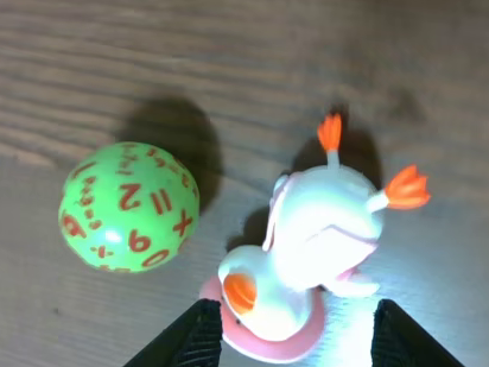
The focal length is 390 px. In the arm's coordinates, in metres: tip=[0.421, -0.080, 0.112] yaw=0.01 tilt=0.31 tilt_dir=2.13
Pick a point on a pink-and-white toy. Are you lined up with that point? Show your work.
Pink-and-white toy: at (329, 204)
Going straight down, the gripper lands at: (316, 225)
Gap right in the picture ≈ 0.006 m
Gap up in the picture ≈ 0.009 m
Picture right, in the arm's axes = (cos(yaw), sin(yaw)) = (cos(0.01), sin(0.01)) = (1.000, 0.010)
Picture up, in the arm's axes = (-sin(yaw), cos(yaw)) = (-0.010, 1.000)
Move = gap right · picture right + gap up · picture up = 0.006 · (1.000, 0.010) + 0.009 · (-0.010, 1.000) = (0.006, 0.009) m
Target = tip + move = (0.421, -0.080) + (0.006, 0.009) = (0.427, -0.071) m
Distance to move = √(0.006² + 0.009²) = 0.011 m
Lined up (within 0.02 m)? 0.011 < 0.02, so yes
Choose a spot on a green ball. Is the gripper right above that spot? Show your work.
Green ball: at (128, 207)
Going straight down, the gripper lands at: (316, 225)
Gap right in the picture ≈ -0.082 m
Gap up in the picture ≈ 0.007 m
Picture right, in the arm's axes = (cos(yaw), sin(yaw)) = (cos(0.01), sin(0.01)) = (1.000, 0.010)
Picture up, in the arm's axes = (-sin(yaw), cos(yaw)) = (-0.010, 1.000)
Move = gap right · picture right + gap up · picture up = -0.082 · (1.000, 0.010) + 0.007 · (-0.010, 1.000) = (-0.082, 0.006) m
Target = tip + move = (0.421, -0.080) + (-0.082, 0.006) = (0.339, -0.074) m
Distance to move = √((-0.082)² + 0.006²) = 0.082 m
Lined up (within 0.02 m)? 0.082 ≥ 0.02, so no
